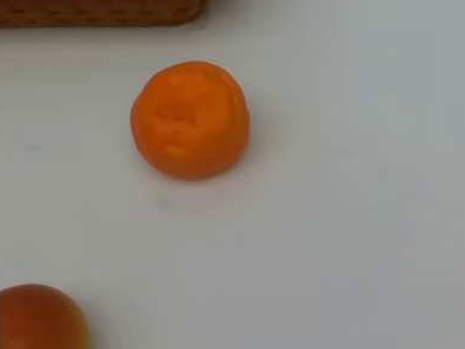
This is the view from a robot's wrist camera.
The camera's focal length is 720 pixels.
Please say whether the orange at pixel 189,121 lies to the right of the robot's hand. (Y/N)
N
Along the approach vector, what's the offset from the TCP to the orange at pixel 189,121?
Estimated 28.1 centimeters.
